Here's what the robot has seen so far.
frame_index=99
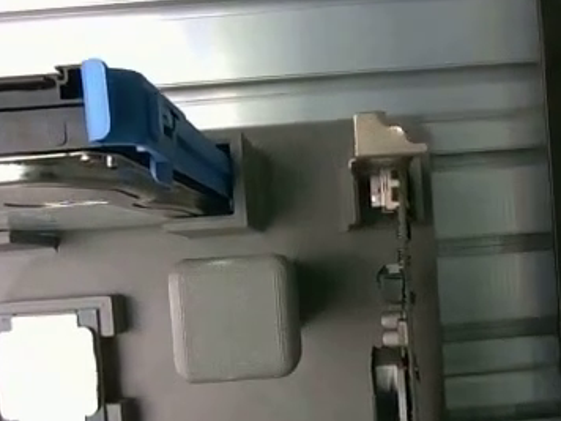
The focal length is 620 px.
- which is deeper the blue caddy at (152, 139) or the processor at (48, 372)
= processor
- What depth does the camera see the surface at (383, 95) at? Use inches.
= 11.5
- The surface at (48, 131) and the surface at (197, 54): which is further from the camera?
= surface at (197, 54)
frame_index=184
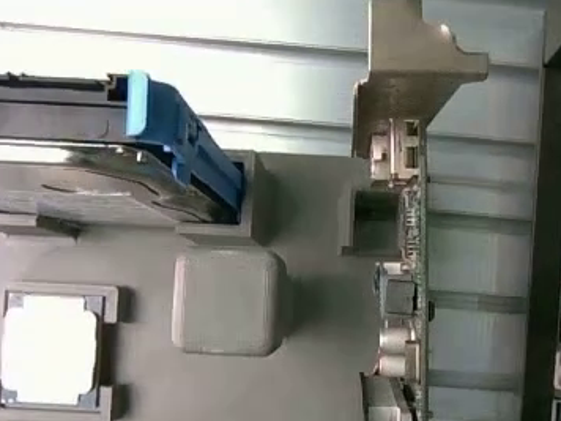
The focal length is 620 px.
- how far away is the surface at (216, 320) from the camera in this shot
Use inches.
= 6.6
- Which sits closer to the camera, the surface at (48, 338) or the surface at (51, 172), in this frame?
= surface at (51, 172)
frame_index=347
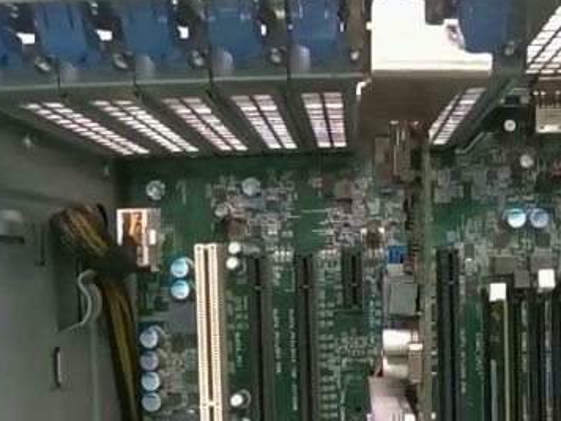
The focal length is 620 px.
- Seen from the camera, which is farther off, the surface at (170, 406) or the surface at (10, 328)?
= surface at (170, 406)
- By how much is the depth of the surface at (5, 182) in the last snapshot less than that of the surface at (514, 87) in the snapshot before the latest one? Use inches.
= 4.5
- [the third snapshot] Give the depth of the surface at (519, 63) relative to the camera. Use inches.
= 6.4
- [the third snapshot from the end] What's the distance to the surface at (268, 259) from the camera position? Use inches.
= 5.7
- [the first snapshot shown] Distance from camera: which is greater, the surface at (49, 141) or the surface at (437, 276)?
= surface at (437, 276)
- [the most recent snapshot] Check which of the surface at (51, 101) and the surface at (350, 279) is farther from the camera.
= surface at (350, 279)
